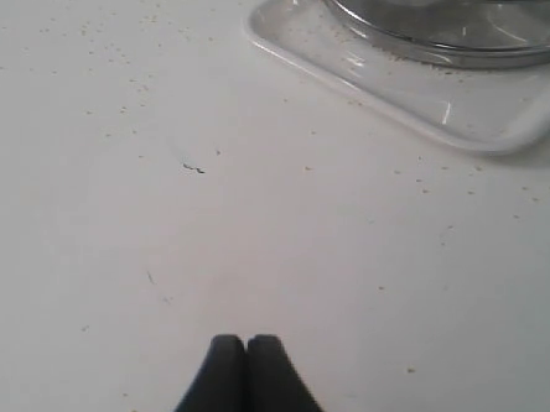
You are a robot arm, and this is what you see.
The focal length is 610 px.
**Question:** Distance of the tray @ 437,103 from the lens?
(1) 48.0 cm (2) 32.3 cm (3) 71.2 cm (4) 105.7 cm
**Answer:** 2

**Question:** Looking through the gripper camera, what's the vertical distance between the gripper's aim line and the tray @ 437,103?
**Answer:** 1.5 cm up

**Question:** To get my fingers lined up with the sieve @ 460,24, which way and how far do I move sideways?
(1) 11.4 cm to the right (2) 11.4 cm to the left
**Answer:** 1

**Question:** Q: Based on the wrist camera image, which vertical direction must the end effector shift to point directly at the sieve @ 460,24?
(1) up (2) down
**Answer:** 1

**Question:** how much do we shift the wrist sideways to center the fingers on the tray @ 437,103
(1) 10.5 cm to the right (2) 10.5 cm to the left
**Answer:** 1

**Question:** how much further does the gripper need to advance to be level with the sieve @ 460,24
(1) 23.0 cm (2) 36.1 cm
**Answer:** 1

